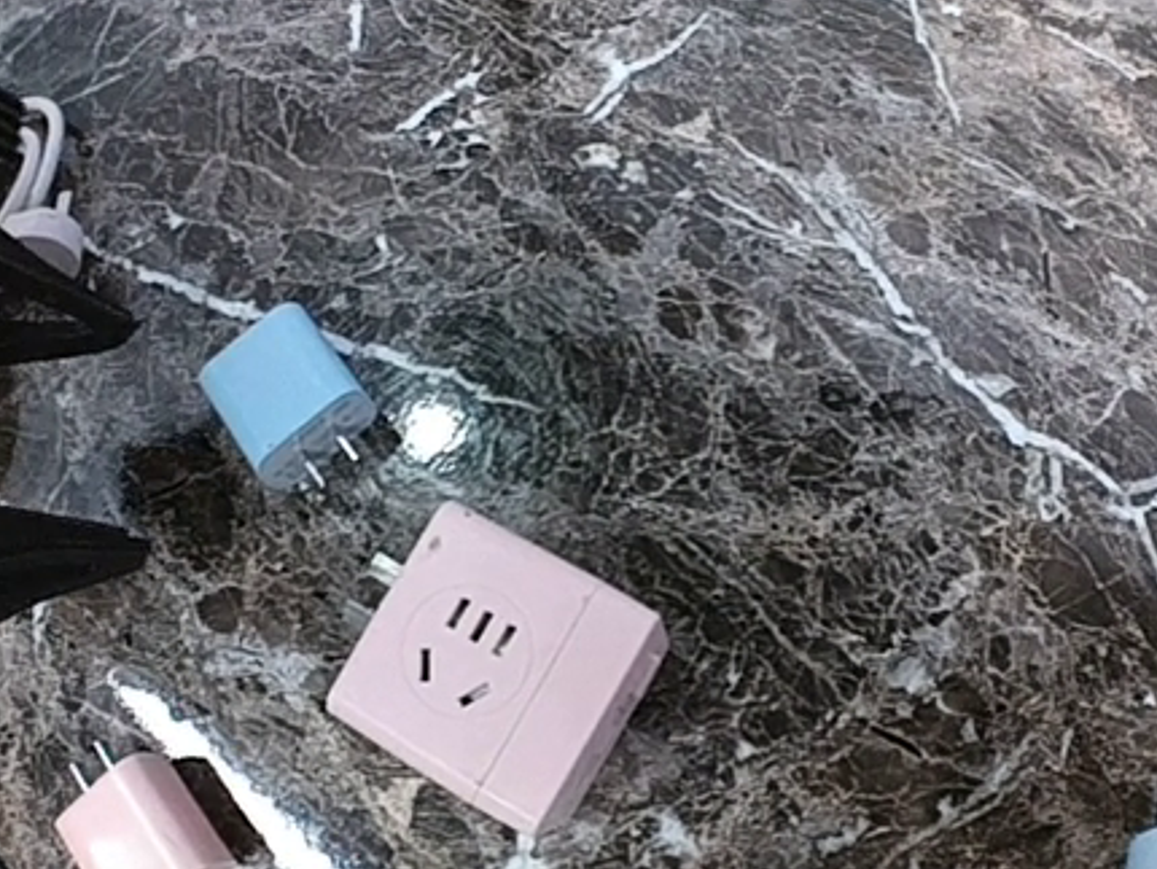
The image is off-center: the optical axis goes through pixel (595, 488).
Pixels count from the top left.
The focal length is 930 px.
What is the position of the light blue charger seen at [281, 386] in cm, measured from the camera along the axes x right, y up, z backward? (-9.5, 3.2, -26.9)
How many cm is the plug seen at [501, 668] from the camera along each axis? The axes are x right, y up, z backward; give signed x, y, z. (-2.1, -4.0, -20.4)
